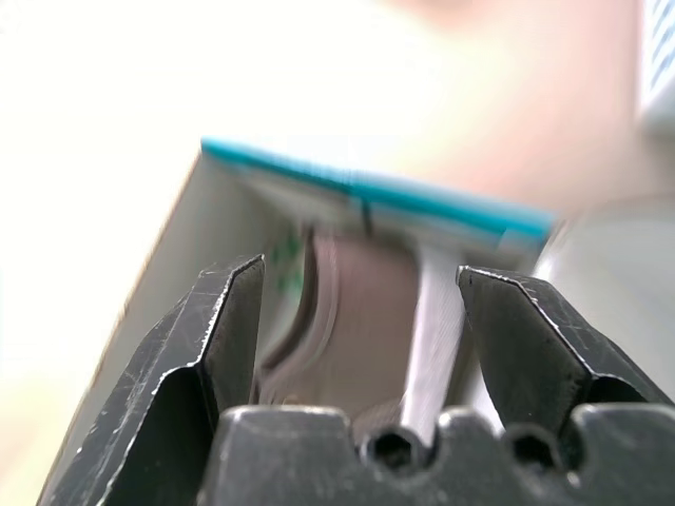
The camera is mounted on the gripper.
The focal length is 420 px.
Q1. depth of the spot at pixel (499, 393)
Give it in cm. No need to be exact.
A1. 8 centimetres.

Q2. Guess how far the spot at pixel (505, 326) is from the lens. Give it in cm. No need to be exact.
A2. 8 centimetres.

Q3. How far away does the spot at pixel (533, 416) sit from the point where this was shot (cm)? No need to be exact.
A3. 7 centimetres.

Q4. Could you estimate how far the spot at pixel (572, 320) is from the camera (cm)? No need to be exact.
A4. 7 centimetres.

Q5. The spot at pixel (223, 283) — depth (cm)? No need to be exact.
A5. 7 centimetres.

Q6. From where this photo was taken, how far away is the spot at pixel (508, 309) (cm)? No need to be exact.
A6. 8 centimetres.

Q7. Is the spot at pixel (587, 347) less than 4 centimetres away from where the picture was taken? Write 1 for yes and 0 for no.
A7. 0

